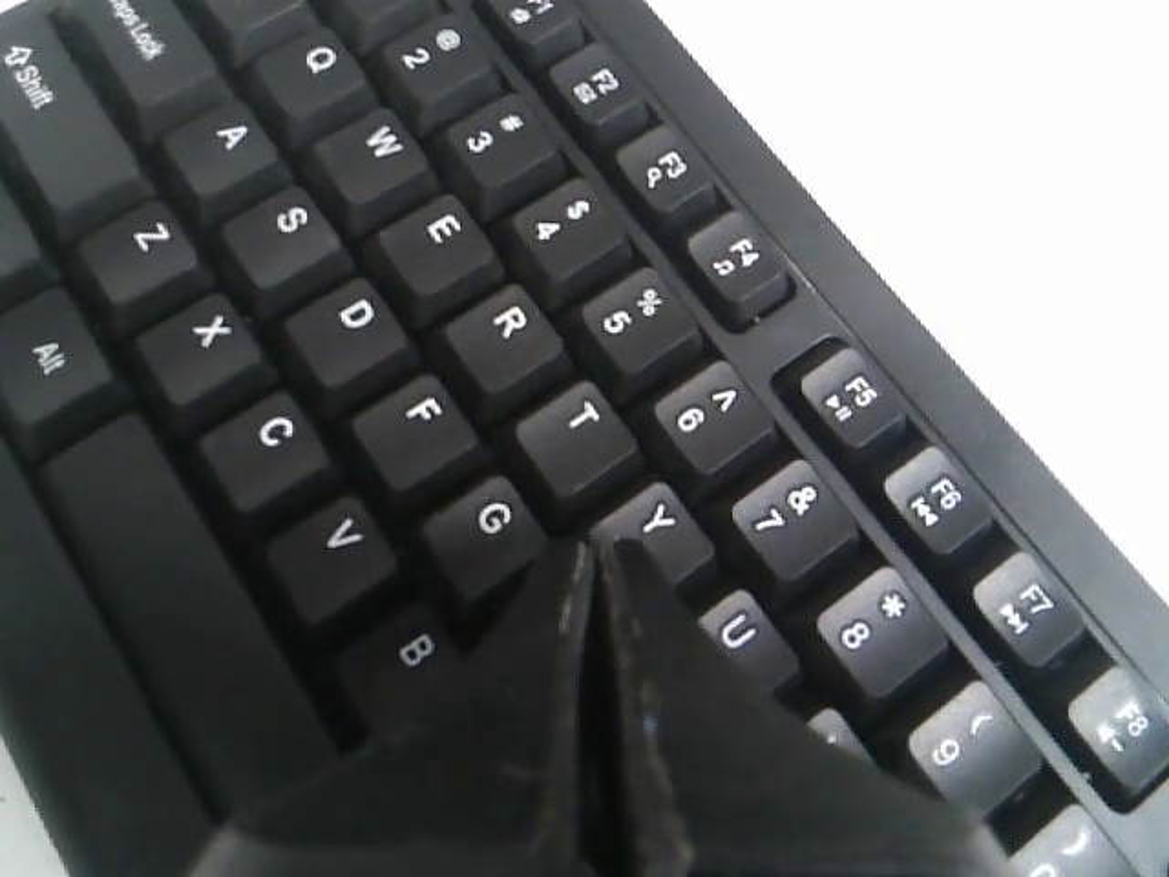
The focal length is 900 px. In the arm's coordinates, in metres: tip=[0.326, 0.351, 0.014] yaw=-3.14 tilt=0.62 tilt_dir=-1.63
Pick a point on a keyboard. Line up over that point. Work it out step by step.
Keyboard: pixel (395, 293)
Spot straight below the gripper: (592, 656)
Error right in the picture: about -0.031 m
Error up in the picture: about 0.054 m
Picture right, in the arm's axes = (cos(yaw), sin(yaw)) = (cos(-3.14), sin(-3.14)) = (-1.000, -0.002)
Picture up, in the arm's axes = (-sin(yaw), cos(yaw)) = (0.002, -1.000)
Move = error right * picture right + error up * picture up = -0.031 * (-1.000, -0.002) + 0.054 * (0.002, -1.000) = (0.031, -0.054) m
Goal = tip + move = (0.326, 0.351) + (0.031, -0.054) = (0.357, 0.297) m
Length of the move = sqrt(0.031^2 + (-0.054)^2) = 0.062 m
Lined up already (within 0.02 m)? 0.062 >= 0.02, so no
